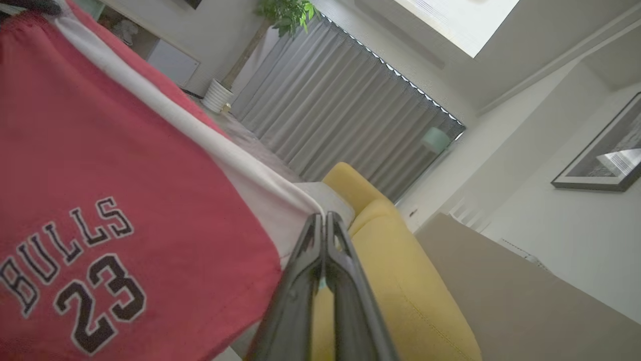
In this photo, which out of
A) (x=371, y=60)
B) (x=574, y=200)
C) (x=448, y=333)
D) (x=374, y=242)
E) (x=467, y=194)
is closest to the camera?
(x=448, y=333)

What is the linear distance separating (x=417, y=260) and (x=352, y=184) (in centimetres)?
211.6

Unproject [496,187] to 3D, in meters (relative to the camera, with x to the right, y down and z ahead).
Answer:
(1.142, -0.083, 1.596)

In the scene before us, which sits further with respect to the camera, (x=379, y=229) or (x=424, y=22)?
(x=424, y=22)

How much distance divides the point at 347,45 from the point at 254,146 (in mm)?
1996

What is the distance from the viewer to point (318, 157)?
3.813 m

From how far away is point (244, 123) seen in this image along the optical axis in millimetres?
3988

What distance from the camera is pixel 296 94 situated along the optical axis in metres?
3.778

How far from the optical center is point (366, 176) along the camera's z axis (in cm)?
369.4

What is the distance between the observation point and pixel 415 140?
3522mm

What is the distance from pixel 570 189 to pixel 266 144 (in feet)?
11.770

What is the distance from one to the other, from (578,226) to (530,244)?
0.206 metres

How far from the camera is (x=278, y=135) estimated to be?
3895 mm

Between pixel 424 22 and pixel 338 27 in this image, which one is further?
pixel 338 27

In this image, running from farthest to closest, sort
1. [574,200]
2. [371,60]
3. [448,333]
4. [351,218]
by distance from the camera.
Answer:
1. [371,60]
2. [351,218]
3. [574,200]
4. [448,333]

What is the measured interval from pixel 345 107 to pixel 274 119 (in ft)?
3.690

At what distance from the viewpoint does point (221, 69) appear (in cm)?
325.7

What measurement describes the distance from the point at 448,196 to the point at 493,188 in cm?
26.6

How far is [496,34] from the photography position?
2072mm

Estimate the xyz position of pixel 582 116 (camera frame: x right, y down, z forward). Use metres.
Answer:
(1.629, -0.523, 1.461)

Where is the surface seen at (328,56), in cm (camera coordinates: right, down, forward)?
(10.5, -212.1, 362.9)

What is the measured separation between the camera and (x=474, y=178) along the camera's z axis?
1626 mm

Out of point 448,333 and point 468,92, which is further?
point 468,92
